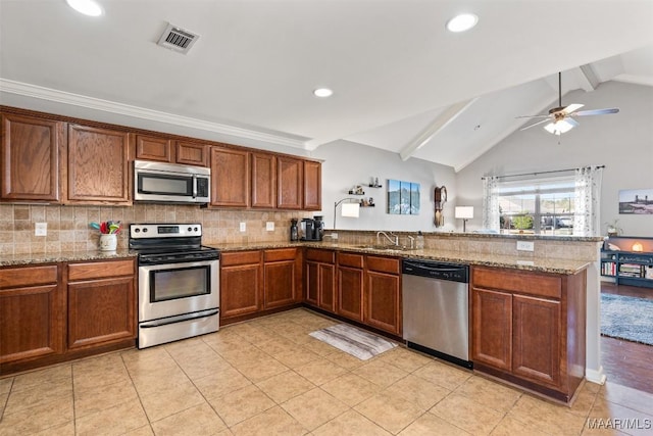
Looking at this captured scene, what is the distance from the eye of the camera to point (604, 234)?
6520mm

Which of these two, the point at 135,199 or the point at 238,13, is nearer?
the point at 238,13

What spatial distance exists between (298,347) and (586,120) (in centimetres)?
760

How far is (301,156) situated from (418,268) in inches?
97.9

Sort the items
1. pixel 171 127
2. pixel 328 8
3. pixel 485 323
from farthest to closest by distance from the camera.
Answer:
pixel 171 127 → pixel 485 323 → pixel 328 8

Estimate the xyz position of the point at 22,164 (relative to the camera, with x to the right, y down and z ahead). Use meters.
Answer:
(-2.56, -0.45, 2.66)

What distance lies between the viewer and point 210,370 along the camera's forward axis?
8.37 feet

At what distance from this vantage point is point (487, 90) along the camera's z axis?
2.92 m

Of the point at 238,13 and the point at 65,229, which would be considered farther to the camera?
the point at 65,229

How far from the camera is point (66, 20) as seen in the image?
192 cm

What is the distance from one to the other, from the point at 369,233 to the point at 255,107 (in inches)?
79.0

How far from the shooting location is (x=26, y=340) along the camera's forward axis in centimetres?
247

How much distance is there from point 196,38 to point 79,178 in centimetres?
183

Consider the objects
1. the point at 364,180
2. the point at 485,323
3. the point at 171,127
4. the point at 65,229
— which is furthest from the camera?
the point at 364,180

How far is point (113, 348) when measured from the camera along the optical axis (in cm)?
289

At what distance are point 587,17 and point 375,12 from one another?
123cm

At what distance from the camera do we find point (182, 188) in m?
3.46

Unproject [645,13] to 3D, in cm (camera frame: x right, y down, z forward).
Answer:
(179, -114, 177)

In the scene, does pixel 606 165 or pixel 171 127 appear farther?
pixel 606 165

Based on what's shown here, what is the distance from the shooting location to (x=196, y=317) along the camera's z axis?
326cm

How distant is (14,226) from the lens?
9.32ft

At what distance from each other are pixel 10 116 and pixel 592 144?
914 centimetres

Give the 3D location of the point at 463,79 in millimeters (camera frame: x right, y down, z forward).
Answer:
(1166, -1179, 2686)
